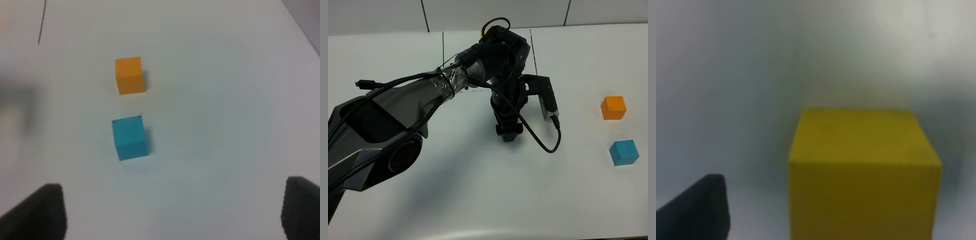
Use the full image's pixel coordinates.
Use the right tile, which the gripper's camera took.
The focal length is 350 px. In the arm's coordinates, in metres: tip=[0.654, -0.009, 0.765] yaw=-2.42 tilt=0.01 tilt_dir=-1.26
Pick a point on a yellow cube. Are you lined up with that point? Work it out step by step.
Yellow cube: at (863, 172)
Where the gripper would land: (856, 188)
Offset right in the picture ≈ 0.001 m
Offset up in the picture ≈ 0.021 m
Picture right, in the arm's axes = (cos(yaw), sin(yaw)) = (cos(-2.42), sin(-2.42)) = (-0.751, -0.661)
Picture up, in the arm's axes = (-sin(yaw), cos(yaw)) = (0.661, -0.751)
Move = offset right × picture right + offset up × picture up = 0.001 × (-0.751, -0.661) + 0.021 × (0.661, -0.751) = (0.013, -0.016) m
New position = tip + move = (0.654, -0.009) + (0.013, -0.016) = (0.667, -0.025) m
Distance to move = √(0.013² + (-0.016)²) = 0.021 m
Lined up (within 0.02 m)? 0.021 ≥ 0.02, so no
